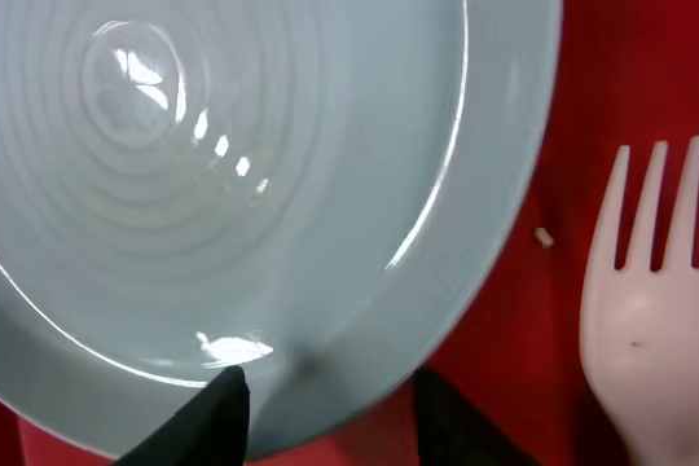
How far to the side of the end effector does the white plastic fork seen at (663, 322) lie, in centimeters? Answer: Right: 6.1 cm
